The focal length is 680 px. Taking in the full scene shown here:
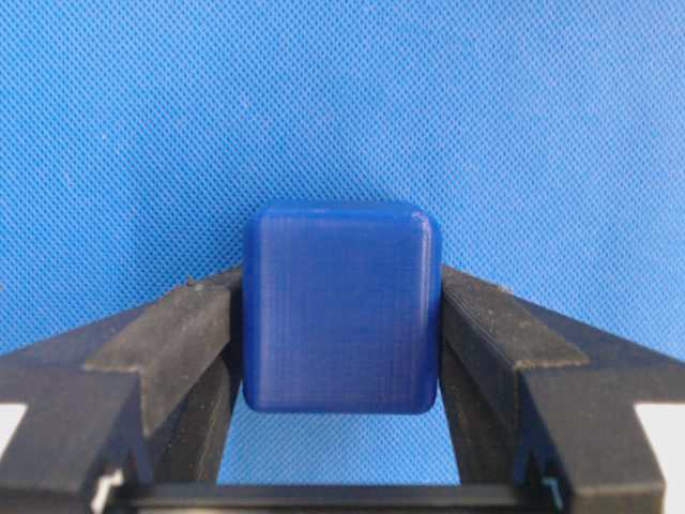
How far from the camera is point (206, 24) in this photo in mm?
161

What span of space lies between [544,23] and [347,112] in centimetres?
5.3

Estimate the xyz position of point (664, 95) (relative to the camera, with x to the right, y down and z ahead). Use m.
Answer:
(0.083, -0.039, 0.169)

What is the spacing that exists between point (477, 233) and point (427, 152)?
0.024 metres

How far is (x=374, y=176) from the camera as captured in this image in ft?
0.553

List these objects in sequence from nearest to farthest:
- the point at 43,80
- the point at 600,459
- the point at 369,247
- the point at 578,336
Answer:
1. the point at 600,459
2. the point at 578,336
3. the point at 369,247
4. the point at 43,80

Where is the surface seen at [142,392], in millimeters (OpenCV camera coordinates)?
(-26, 19, 93)

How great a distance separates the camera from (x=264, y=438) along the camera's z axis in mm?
174

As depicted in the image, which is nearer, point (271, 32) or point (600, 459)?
point (600, 459)

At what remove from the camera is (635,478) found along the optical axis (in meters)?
0.071

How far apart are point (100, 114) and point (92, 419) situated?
0.321 ft

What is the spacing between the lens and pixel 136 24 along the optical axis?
16.0 cm

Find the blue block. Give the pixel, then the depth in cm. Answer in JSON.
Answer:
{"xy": [340, 307], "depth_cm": 12.8}

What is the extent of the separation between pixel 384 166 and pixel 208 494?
10.6 centimetres

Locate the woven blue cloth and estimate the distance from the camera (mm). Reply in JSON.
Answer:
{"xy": [344, 95], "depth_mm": 165}

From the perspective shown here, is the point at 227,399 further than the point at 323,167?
No

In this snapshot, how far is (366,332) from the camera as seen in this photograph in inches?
5.07

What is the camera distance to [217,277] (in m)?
0.147

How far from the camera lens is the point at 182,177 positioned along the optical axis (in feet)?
0.544
